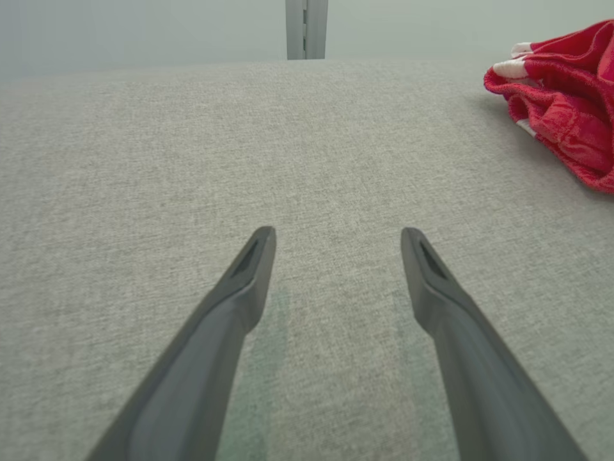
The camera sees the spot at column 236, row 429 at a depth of 0.097 meters.
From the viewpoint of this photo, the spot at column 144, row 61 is 0.517 meters away.
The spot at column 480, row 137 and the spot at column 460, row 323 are 0.177 meters apart.
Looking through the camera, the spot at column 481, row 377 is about 0.059 meters away.
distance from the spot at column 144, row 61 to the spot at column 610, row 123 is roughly 0.610 meters
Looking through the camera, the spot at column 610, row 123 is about 0.159 meters away.
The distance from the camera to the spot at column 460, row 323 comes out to 0.068 meters.
